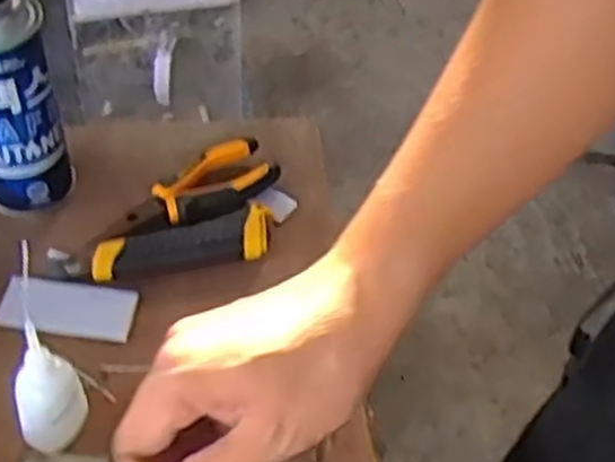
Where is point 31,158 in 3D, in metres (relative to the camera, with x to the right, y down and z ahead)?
(-0.196, -0.051, 0.624)

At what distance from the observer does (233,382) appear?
14.39 inches

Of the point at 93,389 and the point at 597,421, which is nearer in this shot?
the point at 597,421

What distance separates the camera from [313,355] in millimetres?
368

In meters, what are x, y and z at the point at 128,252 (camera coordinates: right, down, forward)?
(-0.129, 0.015, 0.636)

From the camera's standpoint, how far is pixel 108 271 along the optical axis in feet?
2.076

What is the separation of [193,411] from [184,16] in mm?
508

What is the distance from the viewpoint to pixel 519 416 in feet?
4.941

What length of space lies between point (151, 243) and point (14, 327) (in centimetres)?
11.0

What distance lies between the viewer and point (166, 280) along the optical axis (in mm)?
638

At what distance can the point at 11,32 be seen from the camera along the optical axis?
1.821ft

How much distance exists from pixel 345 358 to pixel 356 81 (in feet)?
5.458

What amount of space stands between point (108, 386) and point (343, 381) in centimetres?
25.6

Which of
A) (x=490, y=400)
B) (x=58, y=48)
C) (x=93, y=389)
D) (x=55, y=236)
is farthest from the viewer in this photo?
(x=490, y=400)

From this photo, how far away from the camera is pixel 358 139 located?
186.9 centimetres

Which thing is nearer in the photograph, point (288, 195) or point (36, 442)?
point (36, 442)

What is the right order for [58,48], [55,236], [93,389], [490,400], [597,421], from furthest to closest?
[490,400]
[58,48]
[55,236]
[93,389]
[597,421]

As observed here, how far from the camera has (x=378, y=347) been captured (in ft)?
1.230

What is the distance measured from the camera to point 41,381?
512mm

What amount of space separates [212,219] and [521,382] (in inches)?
39.84

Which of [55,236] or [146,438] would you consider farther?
[55,236]

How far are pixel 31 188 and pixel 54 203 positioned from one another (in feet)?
0.092

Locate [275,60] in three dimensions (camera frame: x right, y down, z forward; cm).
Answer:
(-7.4, -39.7, 205.8)
